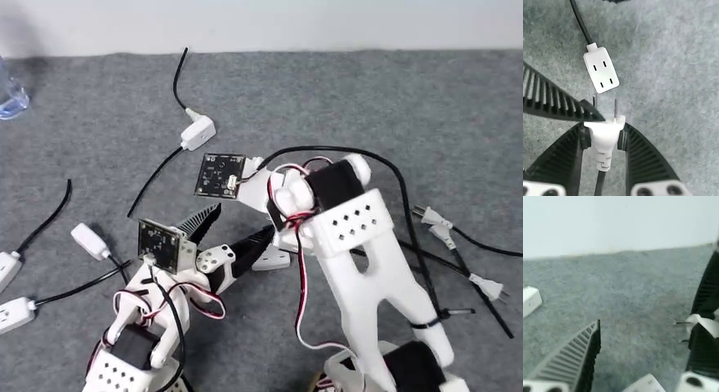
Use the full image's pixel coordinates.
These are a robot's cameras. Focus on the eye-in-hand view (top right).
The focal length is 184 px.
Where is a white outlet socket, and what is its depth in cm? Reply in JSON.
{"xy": [600, 71], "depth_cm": 21.4}
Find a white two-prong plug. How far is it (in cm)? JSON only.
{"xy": [602, 141], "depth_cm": 11.4}
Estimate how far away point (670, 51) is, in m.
0.238
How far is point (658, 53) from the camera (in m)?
0.236
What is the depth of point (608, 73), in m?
0.215
